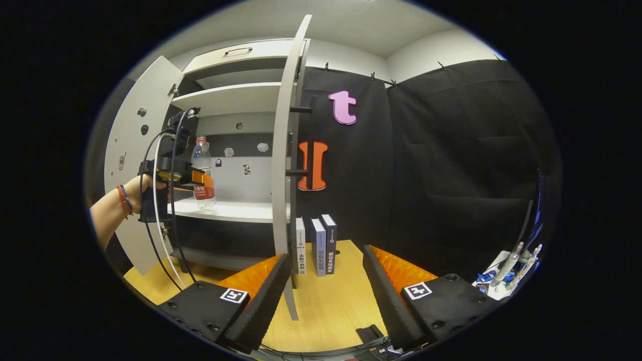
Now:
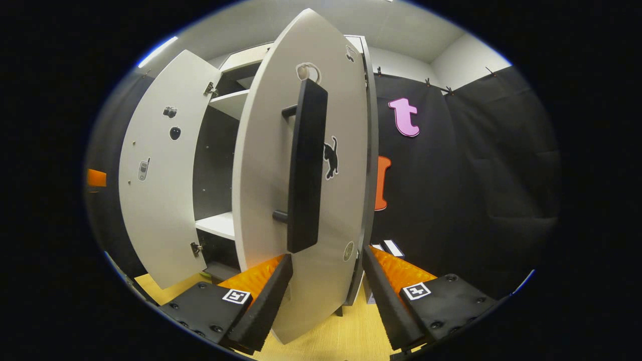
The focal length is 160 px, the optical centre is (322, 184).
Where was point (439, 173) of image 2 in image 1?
[375, 156]
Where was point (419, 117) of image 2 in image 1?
[358, 107]
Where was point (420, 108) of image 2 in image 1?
[360, 99]
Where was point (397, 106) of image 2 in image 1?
[337, 97]
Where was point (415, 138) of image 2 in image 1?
[351, 125]
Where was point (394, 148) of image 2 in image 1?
[331, 135]
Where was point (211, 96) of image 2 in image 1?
[173, 96]
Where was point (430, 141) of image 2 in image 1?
[366, 128]
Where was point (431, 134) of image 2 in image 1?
[368, 122]
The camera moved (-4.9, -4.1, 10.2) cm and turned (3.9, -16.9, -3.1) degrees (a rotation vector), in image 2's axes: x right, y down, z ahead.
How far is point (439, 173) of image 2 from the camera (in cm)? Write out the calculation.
Same point in image 1: (375, 156)
Lens distortion: too large to triangulate
Estimated depth ≈ 70.9 cm
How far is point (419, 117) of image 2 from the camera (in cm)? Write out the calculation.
Same point in image 1: (358, 107)
Lens distortion: too large to triangulate
Estimated depth ≈ 73.9 cm
